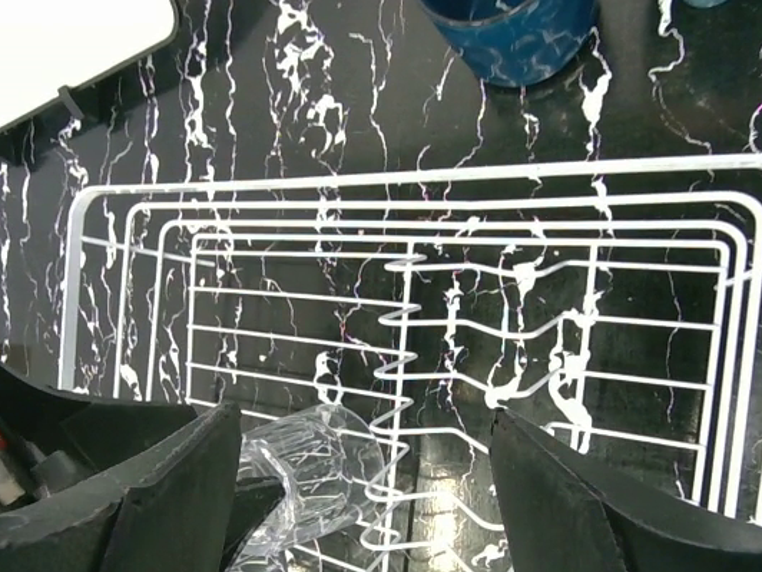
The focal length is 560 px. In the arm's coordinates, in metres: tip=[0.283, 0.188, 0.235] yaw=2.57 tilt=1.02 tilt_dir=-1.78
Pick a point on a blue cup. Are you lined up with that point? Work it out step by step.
Blue cup: at (513, 29)
Where the gripper would land if lowered straight down: (545, 398)
Error right in the picture: about 0.007 m (as if seen from straight overhead; perspective puts the point's pixel left of the landing spot)
Error up in the picture: about 0.185 m
Picture right, in the arm's axes = (cos(yaw), sin(yaw)) = (cos(2.57), sin(2.57)) = (-0.841, 0.541)
Picture up, in the arm's axes = (-sin(yaw), cos(yaw)) = (-0.541, -0.841)
Move = error right * picture right + error up * picture up = 0.007 * (-0.841, 0.541) + 0.185 * (-0.541, -0.841) = (-0.106, -0.152) m
New position = tip + move = (0.283, 0.188) + (-0.106, -0.152) = (0.177, 0.036) m
Distance to move = sqrt((-0.106)^2 + (-0.152)^2) = 0.185 m
Lined up (within 0.02 m)? 0.185 >= 0.02, so no
